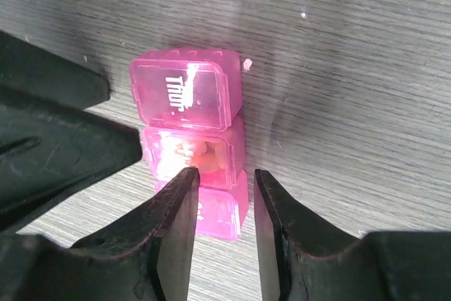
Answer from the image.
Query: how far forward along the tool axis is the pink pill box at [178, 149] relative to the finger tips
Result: ~0.7 cm
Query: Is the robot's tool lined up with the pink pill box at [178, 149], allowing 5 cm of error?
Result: yes
